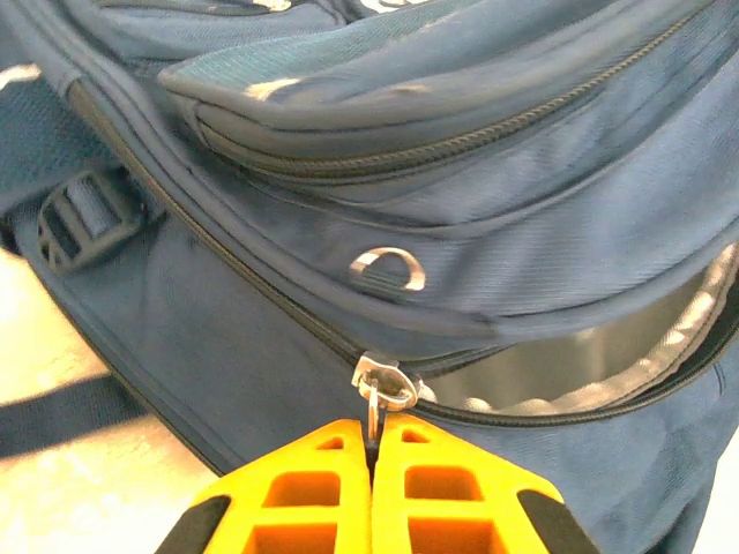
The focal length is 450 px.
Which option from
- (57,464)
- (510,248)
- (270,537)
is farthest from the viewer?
(57,464)

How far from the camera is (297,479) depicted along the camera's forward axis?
0.235 feet

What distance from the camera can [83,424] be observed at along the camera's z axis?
19.3 centimetres

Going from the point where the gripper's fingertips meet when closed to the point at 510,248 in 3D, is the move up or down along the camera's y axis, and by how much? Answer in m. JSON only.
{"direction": "up", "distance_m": 0.041}

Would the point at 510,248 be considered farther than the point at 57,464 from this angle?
No

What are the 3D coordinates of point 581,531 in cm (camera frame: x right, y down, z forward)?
(2.6, 3.1, 5.4)

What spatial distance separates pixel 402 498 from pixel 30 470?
19.2 centimetres

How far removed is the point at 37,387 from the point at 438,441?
19.0cm

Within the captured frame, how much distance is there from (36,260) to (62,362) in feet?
0.16

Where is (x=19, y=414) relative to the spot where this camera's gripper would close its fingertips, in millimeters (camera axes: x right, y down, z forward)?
(-146, 23, 94)

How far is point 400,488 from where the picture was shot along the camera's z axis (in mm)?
64

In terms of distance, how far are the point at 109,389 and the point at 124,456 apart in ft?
0.10

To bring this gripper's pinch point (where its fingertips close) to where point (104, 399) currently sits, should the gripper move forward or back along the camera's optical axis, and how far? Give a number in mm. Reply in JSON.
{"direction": "forward", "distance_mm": 104}

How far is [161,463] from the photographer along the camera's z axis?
0.20 m

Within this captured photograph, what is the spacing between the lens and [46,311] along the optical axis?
0.20 meters

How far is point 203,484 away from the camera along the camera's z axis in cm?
20.0

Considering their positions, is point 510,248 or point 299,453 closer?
point 299,453

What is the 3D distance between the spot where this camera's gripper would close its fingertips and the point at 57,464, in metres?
0.17

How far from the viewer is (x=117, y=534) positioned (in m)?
0.18

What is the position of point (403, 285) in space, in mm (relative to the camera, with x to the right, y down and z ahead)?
(9, 2, 109)

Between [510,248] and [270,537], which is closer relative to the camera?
[270,537]

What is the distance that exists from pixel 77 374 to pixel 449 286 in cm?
17.5

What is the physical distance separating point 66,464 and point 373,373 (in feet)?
0.55

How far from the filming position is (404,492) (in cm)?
6.7

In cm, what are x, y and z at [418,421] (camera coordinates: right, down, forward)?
(1.0, 2.8, 8.8)

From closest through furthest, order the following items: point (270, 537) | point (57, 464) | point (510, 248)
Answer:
1. point (270, 537)
2. point (510, 248)
3. point (57, 464)

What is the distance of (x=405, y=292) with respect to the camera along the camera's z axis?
0.358 feet
